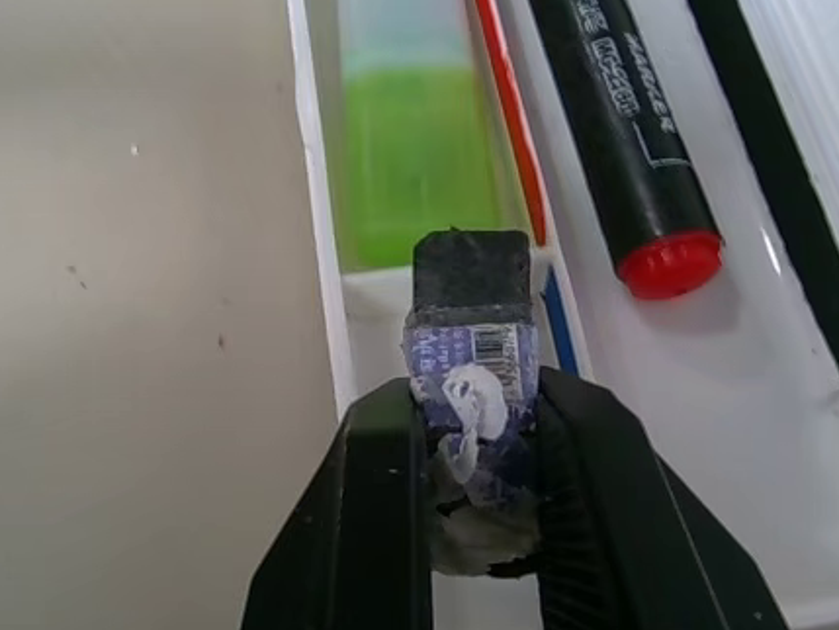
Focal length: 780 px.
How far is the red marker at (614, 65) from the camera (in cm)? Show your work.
Physical size ≈ 1.5 cm
Endpoints: (558, 86), (647, 54)
Size in the image = √((647 - 558)² + (86 - 54)²) = 95 px
Distance = focal length × physical size / size in the image = 780 × 1.5 / 95 = 12.3 cm
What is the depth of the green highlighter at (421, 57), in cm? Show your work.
Physical size ≈ 2.3 cm
Endpoints: (340, 65), (473, 52)
Size in the image = √((473 - 340)² + (65 - 52)²) = 134 px
Distance = focal length × physical size / size in the image = 780 × 2.3 / 134 = 13.4 cm
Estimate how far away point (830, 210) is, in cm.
12.6
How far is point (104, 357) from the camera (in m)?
0.129
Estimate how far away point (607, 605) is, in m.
0.064
